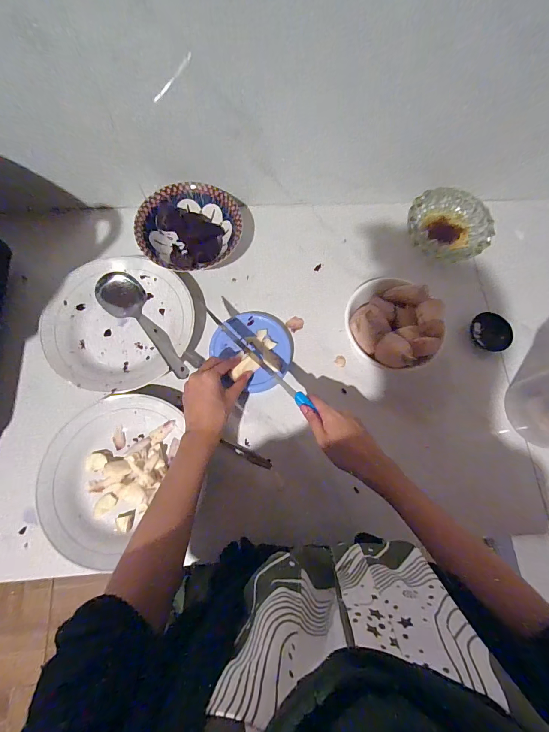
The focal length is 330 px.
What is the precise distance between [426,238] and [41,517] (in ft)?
2.31

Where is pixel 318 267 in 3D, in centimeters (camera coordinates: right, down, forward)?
(7.8, -17.2, 58.5)

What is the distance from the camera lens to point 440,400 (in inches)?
20.85

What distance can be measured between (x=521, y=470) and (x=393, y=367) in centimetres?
25.7

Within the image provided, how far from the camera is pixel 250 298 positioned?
56.7 cm

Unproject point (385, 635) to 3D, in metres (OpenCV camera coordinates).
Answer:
(0.072, 0.175, 0.216)

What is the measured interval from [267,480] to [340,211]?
1.654 ft

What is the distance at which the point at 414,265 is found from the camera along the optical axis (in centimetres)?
57.9

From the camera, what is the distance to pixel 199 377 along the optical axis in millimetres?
423

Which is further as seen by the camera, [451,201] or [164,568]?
[451,201]

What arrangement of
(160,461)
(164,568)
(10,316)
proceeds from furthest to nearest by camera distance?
(10,316) → (160,461) → (164,568)

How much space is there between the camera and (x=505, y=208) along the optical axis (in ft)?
2.17

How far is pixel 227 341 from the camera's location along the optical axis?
1.698 ft

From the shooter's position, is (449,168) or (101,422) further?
(449,168)

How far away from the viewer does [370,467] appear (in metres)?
0.40

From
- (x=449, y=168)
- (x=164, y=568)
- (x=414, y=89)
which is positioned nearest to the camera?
(x=164, y=568)

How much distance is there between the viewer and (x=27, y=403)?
50.6 centimetres

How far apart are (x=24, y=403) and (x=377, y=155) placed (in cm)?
73.2

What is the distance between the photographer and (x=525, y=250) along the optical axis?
2.265 ft

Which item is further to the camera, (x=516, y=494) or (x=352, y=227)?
(x=352, y=227)

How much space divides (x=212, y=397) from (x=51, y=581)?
105.1 centimetres

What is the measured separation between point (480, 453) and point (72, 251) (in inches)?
31.12

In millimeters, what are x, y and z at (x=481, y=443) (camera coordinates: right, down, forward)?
(320, 120, 514)
